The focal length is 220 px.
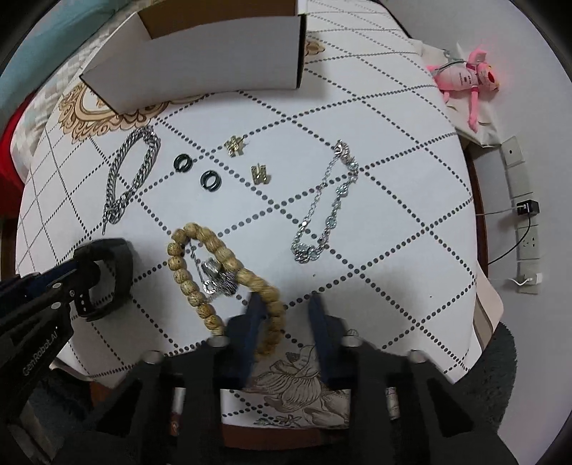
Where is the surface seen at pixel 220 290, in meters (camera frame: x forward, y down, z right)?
(0.129, 0.029, -0.039)

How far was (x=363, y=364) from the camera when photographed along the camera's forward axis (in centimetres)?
6.6

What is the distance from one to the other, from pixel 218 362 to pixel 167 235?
0.310 feet

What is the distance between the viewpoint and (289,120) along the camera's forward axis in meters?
0.141

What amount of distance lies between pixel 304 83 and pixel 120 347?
0.846 feet

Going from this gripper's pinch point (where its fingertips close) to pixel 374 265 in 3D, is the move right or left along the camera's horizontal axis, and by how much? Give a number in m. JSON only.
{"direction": "right", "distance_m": 0.055}

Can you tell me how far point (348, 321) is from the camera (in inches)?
4.98

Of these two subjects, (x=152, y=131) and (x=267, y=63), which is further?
(x=152, y=131)

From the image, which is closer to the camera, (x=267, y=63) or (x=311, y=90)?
(x=267, y=63)

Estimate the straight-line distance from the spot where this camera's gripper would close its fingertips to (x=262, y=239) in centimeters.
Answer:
4.1

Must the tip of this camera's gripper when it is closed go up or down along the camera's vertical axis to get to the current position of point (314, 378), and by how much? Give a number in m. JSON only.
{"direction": "down", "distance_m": 0.051}

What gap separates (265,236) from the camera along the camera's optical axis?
0.132m

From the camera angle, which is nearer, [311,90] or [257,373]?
[257,373]

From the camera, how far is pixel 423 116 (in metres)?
0.141

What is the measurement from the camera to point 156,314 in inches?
4.99

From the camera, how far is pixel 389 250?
0.429ft

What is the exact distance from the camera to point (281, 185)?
135 millimetres

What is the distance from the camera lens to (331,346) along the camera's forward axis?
8.0cm

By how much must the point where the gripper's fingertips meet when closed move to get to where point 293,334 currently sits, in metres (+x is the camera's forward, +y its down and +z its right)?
(-0.003, 0.019, 0.005)

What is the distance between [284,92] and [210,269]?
143mm

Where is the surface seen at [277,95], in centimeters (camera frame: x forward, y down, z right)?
(14.3, -11.4, -0.6)

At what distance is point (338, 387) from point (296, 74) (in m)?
0.187

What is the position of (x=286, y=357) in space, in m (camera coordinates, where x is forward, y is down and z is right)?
(0.125, 0.071, 0.001)

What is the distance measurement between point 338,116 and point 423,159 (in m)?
0.073

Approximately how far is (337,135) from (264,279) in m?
0.110
